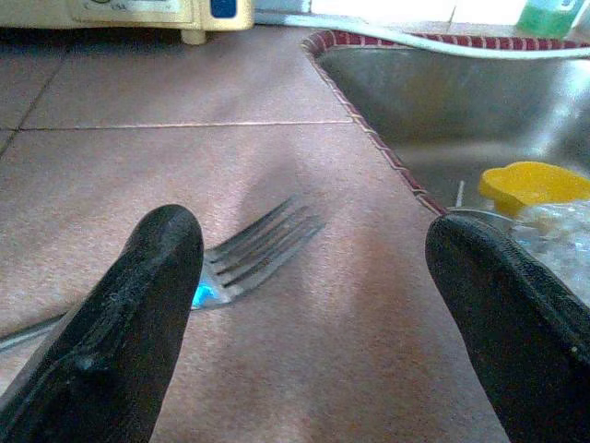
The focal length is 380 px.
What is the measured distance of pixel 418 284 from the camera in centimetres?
13.8

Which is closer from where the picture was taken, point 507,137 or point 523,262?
point 523,262

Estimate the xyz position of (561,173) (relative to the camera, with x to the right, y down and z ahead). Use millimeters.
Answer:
(302, -57, 422)

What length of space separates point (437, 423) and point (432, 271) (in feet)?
0.14

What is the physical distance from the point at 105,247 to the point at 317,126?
0.456 ft

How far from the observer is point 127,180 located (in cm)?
16.3

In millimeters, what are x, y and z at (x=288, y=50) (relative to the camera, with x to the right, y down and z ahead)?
(-10, -150, 320)

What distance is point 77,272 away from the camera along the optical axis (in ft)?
0.41

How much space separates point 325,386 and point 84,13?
0.27 m

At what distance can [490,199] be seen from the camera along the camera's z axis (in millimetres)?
415

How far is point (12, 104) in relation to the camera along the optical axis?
0.20 meters

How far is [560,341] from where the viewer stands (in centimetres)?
5.9

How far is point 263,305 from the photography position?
124 millimetres

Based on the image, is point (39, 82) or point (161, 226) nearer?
point (161, 226)

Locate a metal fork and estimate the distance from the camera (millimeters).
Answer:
(249, 253), 140 millimeters

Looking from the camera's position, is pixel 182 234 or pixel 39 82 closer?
pixel 182 234

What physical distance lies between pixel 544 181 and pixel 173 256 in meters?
0.45

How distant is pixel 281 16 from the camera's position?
0.36m
